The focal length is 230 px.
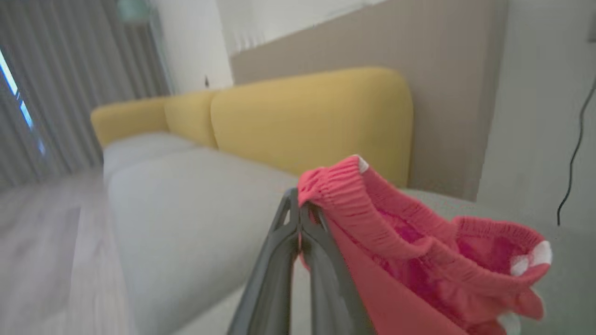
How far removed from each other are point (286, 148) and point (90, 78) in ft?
9.725

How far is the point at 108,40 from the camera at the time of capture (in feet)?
8.178

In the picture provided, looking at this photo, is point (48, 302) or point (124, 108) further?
point (124, 108)

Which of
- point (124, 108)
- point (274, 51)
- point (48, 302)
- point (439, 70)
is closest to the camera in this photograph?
point (439, 70)

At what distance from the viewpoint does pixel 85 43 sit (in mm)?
2363

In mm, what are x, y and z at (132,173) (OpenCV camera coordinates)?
(-761, -19, 1024)

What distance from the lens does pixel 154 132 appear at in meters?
2.206

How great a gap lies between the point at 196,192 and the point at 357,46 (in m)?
0.800

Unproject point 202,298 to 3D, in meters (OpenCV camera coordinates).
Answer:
(-0.182, 0.229, 0.427)

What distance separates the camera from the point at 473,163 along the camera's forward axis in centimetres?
78.3

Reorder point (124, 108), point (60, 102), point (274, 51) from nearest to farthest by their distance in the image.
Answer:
1. point (274, 51)
2. point (124, 108)
3. point (60, 102)

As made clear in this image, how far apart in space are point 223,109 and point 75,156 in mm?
2493

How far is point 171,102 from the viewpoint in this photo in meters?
2.012

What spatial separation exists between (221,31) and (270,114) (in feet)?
3.536

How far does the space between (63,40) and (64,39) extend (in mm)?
21

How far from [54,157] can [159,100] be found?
1415 mm

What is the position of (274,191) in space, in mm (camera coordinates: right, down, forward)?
(-71, 41, 693)

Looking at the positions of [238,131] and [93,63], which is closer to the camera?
[238,131]

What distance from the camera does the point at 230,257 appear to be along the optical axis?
0.478 meters

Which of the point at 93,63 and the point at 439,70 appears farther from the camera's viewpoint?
the point at 93,63

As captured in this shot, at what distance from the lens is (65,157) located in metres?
2.453

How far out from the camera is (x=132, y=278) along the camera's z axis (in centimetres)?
45.4

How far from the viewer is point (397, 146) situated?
29.07 inches
